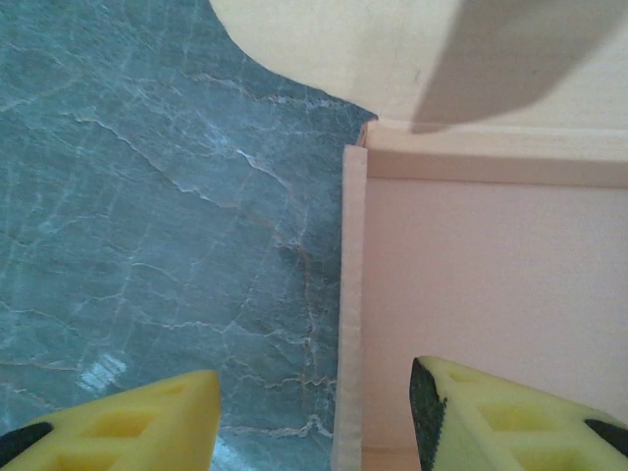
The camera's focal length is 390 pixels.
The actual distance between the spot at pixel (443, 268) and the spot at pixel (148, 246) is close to 11.0 centimeters.
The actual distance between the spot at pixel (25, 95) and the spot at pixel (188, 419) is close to 14.6 centimeters.
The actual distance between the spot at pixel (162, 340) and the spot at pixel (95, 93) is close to 9.8 centimeters.
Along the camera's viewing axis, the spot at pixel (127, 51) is 14.8 centimeters out.
